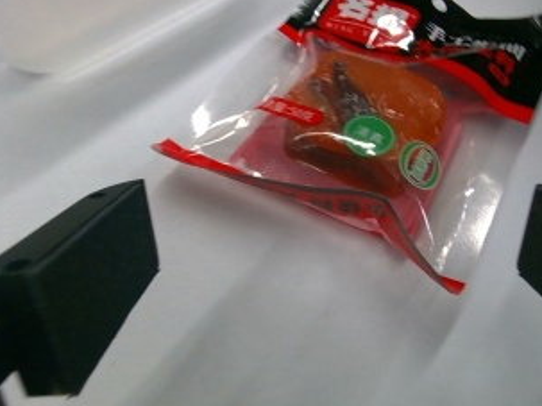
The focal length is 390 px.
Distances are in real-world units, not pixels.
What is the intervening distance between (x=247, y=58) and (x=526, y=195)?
134 mm

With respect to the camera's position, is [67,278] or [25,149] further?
[25,149]

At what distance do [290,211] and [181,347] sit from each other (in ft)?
0.19

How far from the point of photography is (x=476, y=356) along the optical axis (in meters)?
0.11

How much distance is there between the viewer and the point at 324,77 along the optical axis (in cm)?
14.5

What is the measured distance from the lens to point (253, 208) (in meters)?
0.14

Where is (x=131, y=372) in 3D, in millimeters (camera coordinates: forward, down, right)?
(120, 51, -41)

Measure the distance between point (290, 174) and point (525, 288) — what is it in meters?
0.09

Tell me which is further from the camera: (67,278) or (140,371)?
(140,371)

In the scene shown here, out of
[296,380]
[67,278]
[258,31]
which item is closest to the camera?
[67,278]

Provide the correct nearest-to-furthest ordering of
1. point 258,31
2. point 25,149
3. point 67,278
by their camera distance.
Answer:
1. point 67,278
2. point 25,149
3. point 258,31

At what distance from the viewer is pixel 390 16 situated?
0.569 ft

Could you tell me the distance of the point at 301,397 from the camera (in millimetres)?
111

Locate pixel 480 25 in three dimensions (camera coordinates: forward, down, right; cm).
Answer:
(16.9, -8.2, 9.6)

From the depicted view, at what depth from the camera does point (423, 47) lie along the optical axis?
0.540 feet

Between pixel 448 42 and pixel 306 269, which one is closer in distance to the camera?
pixel 306 269

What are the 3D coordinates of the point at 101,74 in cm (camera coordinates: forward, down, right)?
(18.7, -6.0, -7.8)

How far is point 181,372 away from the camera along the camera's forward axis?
0.12 m

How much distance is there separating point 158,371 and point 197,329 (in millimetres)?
16

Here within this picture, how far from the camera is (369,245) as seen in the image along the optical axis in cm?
13.3

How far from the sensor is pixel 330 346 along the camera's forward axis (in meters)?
0.12

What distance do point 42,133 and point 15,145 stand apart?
1.1cm

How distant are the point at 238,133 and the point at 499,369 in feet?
0.41
